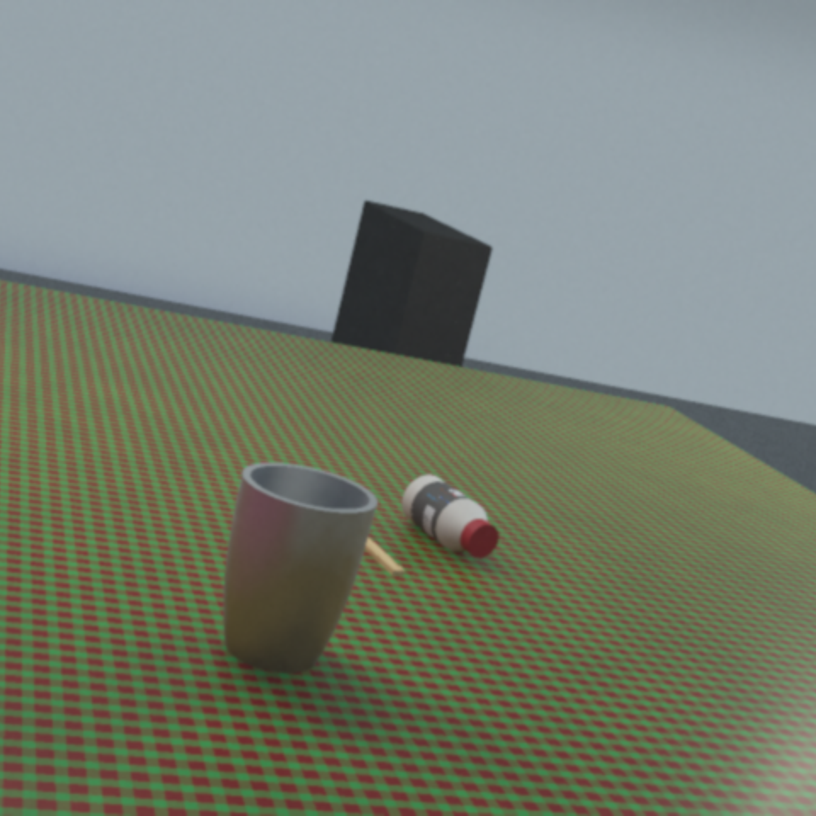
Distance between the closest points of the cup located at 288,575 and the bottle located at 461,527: 24.6 centimeters
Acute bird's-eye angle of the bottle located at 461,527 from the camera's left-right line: 59 deg
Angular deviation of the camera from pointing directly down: 78 deg
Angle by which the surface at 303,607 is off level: 83 deg
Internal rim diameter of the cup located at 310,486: 7.4 centimeters
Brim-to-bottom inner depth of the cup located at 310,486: 10.7 centimeters
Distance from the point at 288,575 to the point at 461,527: 33.2 centimeters
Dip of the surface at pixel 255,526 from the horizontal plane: 89 deg
